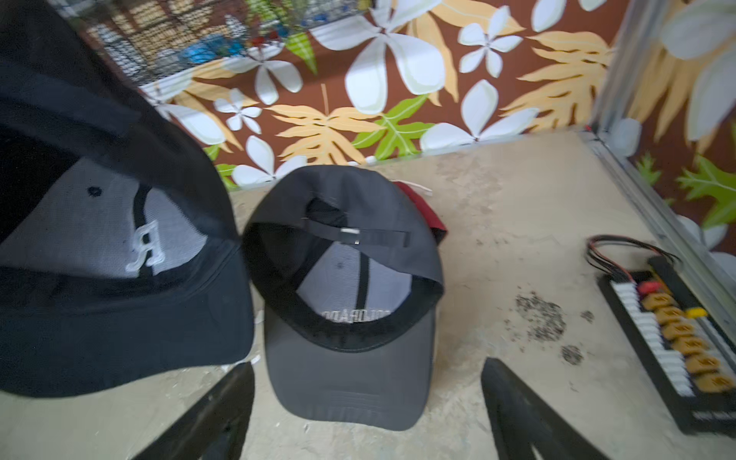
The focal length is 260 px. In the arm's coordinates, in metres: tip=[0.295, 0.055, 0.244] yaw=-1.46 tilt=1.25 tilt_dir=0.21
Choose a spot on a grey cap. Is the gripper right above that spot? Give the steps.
Grey cap: at (350, 370)
Where the gripper would land: (431, 455)
Error right in the image ≈ -0.069 m
Error up in the image ≈ 0.060 m
Image right, in the arm's axes = (cos(yaw), sin(yaw)) = (cos(-1.46), sin(-1.46)) = (0.111, -0.994)
Image up, in the arm's axes = (-sin(yaw), cos(yaw)) = (0.994, 0.111)
Move = error right · image right + error up · image up = -0.069 · (0.111, -0.994) + 0.060 · (0.994, 0.111) = (0.052, 0.075) m
Target = tip + move = (0.295, 0.055) + (0.052, 0.075) = (0.347, 0.130) m
Distance to move = √(0.052² + 0.075²) = 0.091 m
Lined up (within 0.02 m)? 0.091 ≥ 0.02, so no
